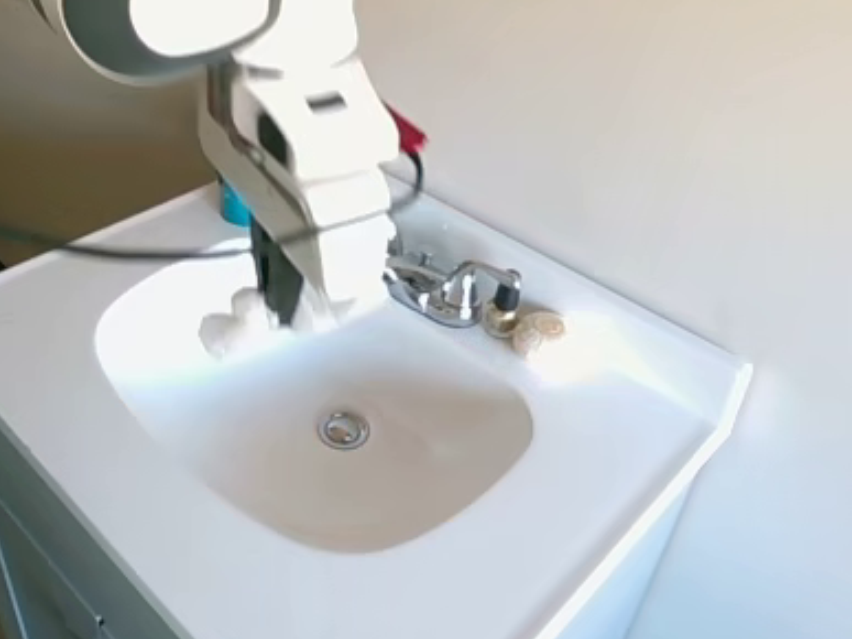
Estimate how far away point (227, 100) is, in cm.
48.7
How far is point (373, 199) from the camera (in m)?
0.47
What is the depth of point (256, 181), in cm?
54.5
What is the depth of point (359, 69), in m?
0.49
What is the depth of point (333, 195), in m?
0.46
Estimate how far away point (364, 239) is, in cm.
47.8
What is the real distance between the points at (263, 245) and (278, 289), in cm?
3.2
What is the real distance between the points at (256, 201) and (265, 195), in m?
0.02
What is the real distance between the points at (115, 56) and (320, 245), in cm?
14.9
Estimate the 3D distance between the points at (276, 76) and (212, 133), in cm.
14.4
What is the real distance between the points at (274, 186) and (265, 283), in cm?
10.1
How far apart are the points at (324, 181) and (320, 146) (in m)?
0.02
